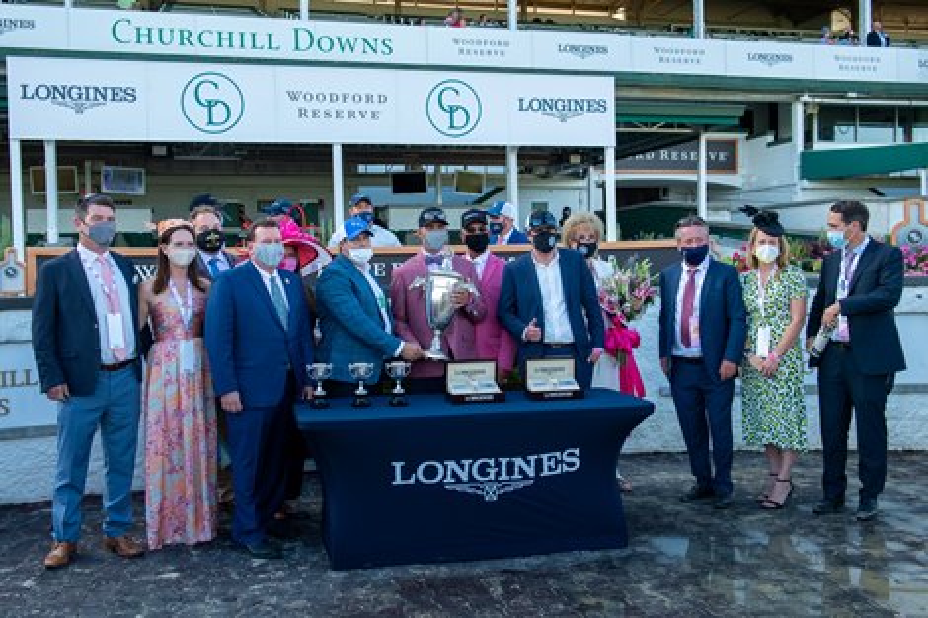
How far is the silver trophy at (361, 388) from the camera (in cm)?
445.7
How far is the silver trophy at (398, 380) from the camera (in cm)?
448.4
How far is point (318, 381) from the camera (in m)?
4.426
